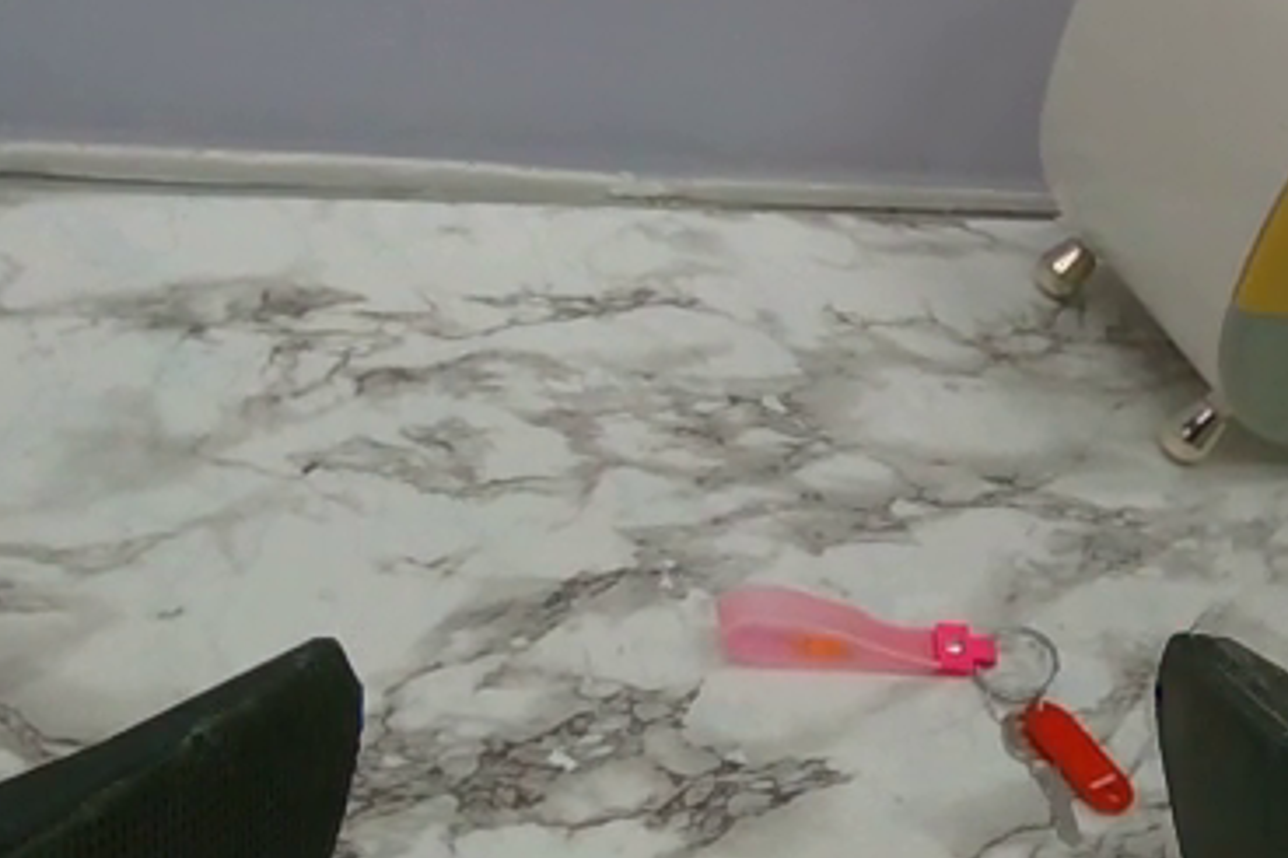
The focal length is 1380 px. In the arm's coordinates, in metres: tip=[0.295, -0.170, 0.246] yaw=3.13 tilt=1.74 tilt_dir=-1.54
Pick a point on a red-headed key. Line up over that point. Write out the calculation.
Red-headed key: pixel (1058, 733)
Where the gripper would land: below the image
Gap right in the image ≈ 0.157 m
Gap up in the image ≈ 0.208 m
Image right, in the arm's axes = (cos(yaw), sin(yaw)) = (cos(3.13), sin(3.13)) = (-1.000, 0.012)
Image up, in the arm's axes = (-sin(yaw), cos(yaw)) = (-0.012, -1.000)
Move = gap right * image right + gap up * image up = 0.157 * (-1.000, 0.012) + 0.208 * (-0.012, -1.000) = (-0.159, -0.206) m
New position = tip + move = (0.295, -0.170) + (-0.159, -0.206) = (0.136, -0.376) m
Length of the move = sqrt((-0.159)^2 + (-0.206)^2) = 0.260 m
Lined up to begin with (within 0.02 m)? 0.260 >= 0.02, so no
